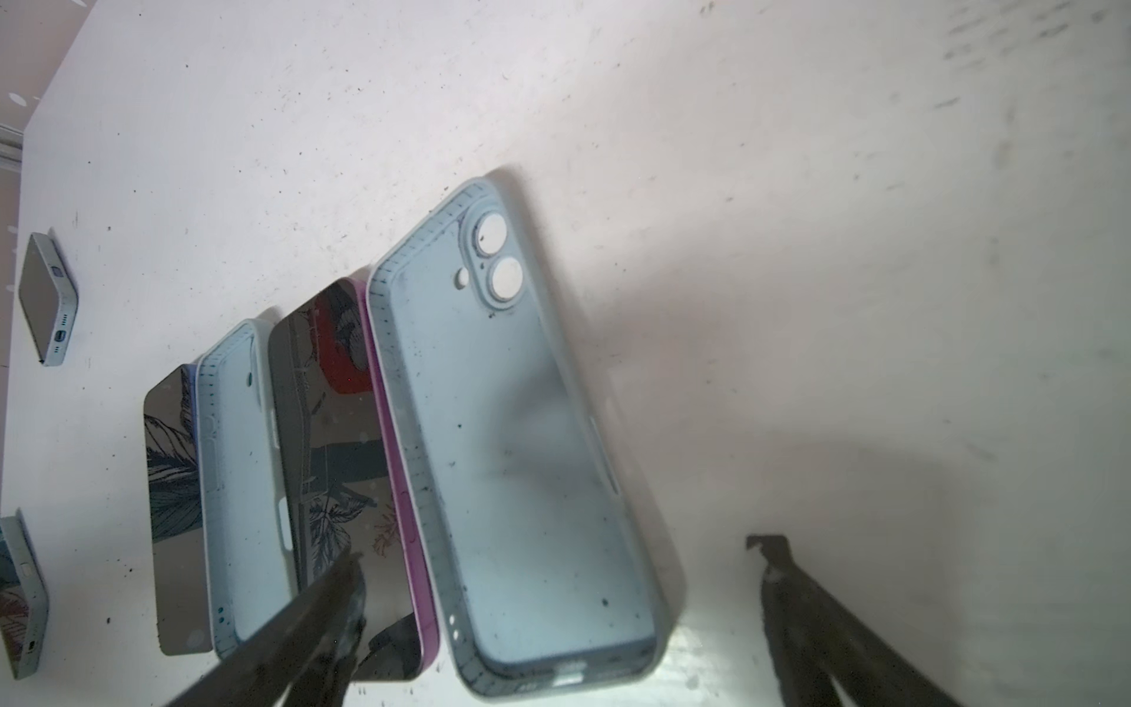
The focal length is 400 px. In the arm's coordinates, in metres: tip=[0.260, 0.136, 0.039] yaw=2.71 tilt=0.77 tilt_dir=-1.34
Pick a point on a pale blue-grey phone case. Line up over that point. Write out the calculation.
Pale blue-grey phone case: pixel (543, 580)
Going straight down, the gripper lands at: (606, 538)
Offset right in the image ≈ -0.022 m
Offset up in the image ≈ -0.015 m
Image right, in the arm's axes = (cos(yaw), sin(yaw)) = (cos(2.71), sin(2.71)) = (-0.908, 0.418)
Image up, in the arm's axes = (-sin(yaw), cos(yaw)) = (-0.418, -0.908)
Move = offset right × image right + offset up × image up = -0.022 × (-0.908, 0.418) + (-0.015) × (-0.418, -0.908) = (0.026, 0.004) m
Goal = tip + move = (0.260, 0.136) + (0.026, 0.004) = (0.286, 0.140) m
Length of the move = √(0.026² + 0.004²) = 0.026 m
Already lined up (within 0.02 m)? 0.026 ≥ 0.02, so no
